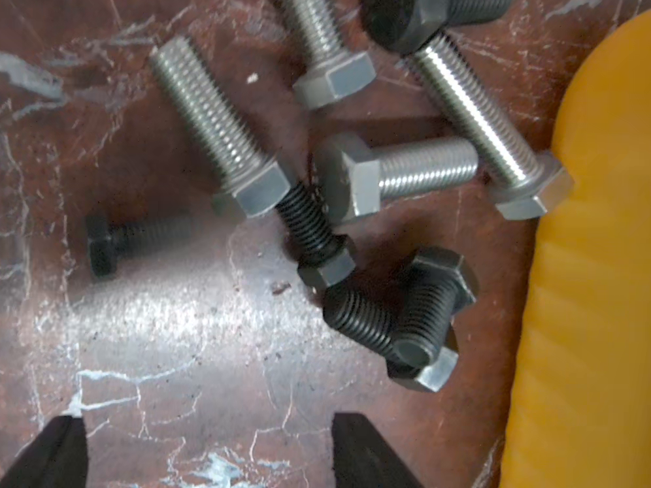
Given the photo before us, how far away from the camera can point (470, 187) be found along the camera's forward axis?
17.5 cm

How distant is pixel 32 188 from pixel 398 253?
0.408ft

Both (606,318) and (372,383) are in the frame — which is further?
(372,383)

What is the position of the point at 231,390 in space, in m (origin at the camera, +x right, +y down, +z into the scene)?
(-0.034, 0.048, 0.158)

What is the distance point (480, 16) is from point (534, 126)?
0.169ft

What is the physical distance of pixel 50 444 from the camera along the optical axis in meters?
0.08

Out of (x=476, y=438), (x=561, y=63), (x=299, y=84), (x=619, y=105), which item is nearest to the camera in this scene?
(x=299, y=84)

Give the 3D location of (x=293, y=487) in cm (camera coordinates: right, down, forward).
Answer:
(-1.5, 8.6, 18.2)

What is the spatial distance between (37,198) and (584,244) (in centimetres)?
16.8

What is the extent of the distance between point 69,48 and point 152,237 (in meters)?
0.06

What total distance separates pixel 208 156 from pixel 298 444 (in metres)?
0.11

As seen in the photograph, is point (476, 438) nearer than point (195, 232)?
No

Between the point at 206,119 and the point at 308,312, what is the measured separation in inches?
3.01

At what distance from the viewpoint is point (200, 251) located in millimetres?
139

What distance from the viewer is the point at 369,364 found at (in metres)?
0.18

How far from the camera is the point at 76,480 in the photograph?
86 mm

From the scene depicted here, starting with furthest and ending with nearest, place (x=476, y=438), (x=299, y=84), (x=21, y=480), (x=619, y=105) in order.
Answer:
(x=476, y=438), (x=619, y=105), (x=299, y=84), (x=21, y=480)

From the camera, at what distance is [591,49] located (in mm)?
178

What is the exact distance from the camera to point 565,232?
0.17 metres

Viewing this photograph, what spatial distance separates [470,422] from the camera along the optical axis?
0.21m

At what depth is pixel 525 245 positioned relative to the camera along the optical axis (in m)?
0.19

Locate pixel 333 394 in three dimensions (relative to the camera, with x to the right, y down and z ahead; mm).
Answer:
(0, 51, 176)

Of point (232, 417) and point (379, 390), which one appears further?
point (379, 390)
